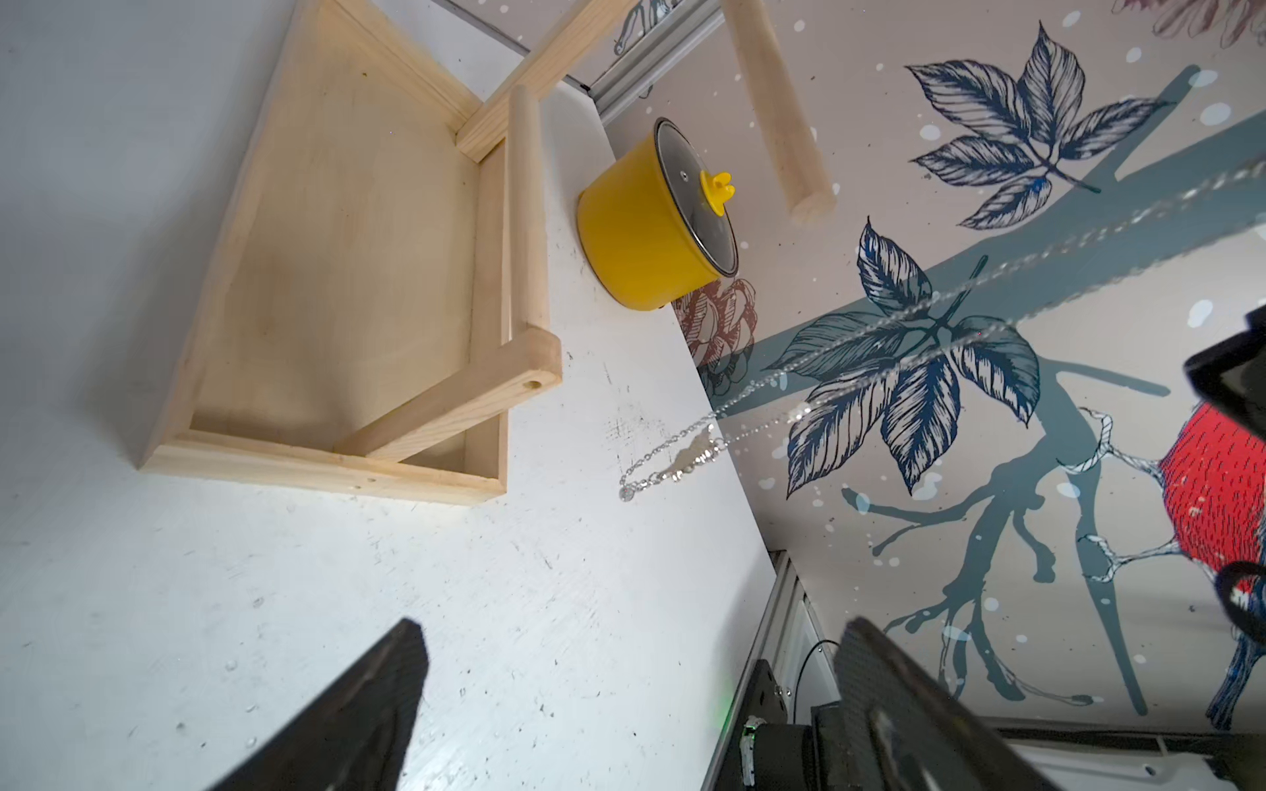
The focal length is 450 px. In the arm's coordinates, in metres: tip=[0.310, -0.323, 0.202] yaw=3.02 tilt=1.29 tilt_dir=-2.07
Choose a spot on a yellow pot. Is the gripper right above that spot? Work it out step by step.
Yellow pot: at (657, 234)
Spot straight below the gripper: (281, 686)
Gap right in the picture ~ 0.146 m
Gap up in the picture ~ 0.359 m
Picture right, in the arm's axes = (cos(yaw), sin(yaw)) = (cos(3.02), sin(3.02)) = (-0.993, 0.121)
Picture up, in the arm's axes = (-sin(yaw), cos(yaw)) = (-0.121, -0.993)
Move = gap right * picture right + gap up * picture up = 0.146 * (-0.993, 0.121) + 0.359 * (-0.121, -0.993) = (-0.188, -0.339) m
New position = tip + move = (0.310, -0.323) + (-0.188, -0.339) = (0.122, -0.662) m
Length of the move = sqrt((-0.188)**2 + (-0.339)**2) = 0.388 m
Lined up (within 0.02 m)? 0.388 >= 0.02, so no
